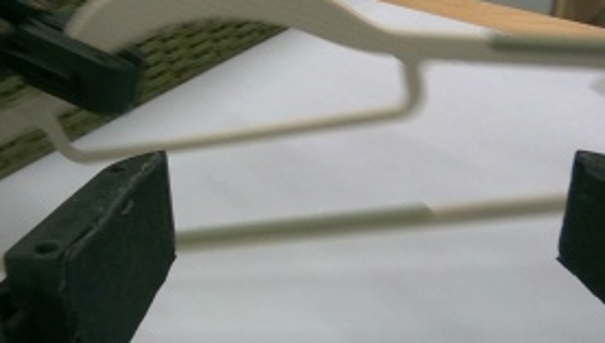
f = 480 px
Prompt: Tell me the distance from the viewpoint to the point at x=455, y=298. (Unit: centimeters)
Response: 24.9 cm.

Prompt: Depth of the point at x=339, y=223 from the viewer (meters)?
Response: 0.298 m.

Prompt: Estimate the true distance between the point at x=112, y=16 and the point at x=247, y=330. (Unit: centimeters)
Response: 16.6 cm.

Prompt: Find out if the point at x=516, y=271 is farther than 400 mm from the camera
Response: No.

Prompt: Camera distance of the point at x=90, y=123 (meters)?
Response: 0.413 m.

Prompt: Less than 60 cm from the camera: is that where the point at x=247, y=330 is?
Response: Yes.

